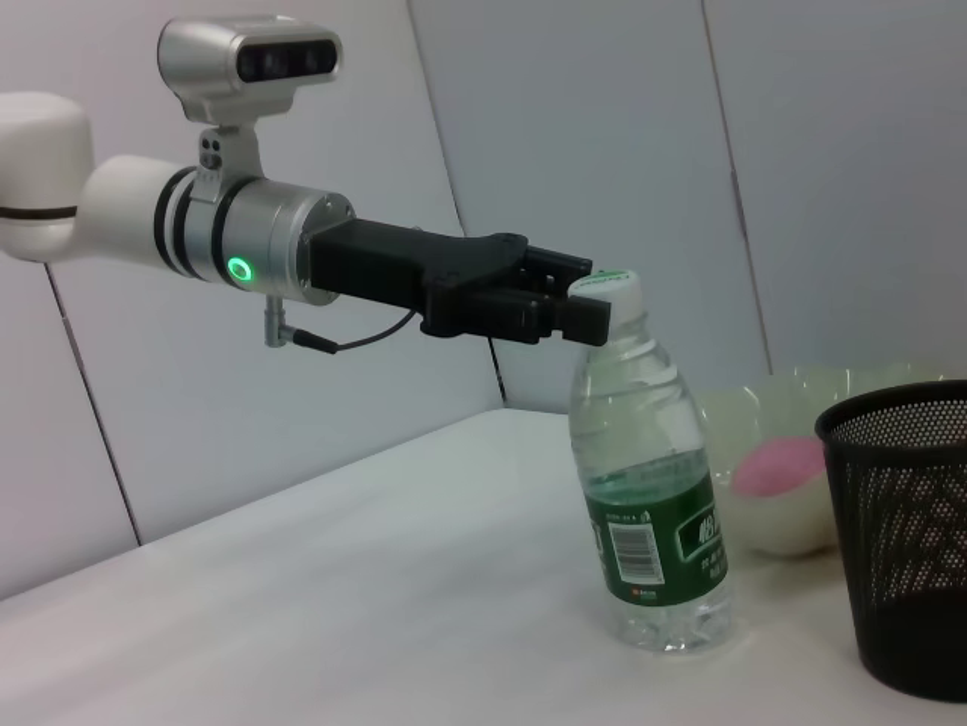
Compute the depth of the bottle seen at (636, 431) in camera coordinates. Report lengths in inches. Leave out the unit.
16.3
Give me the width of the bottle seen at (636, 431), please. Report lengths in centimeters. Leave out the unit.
5.9
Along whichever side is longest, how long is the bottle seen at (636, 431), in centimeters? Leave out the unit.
18.0
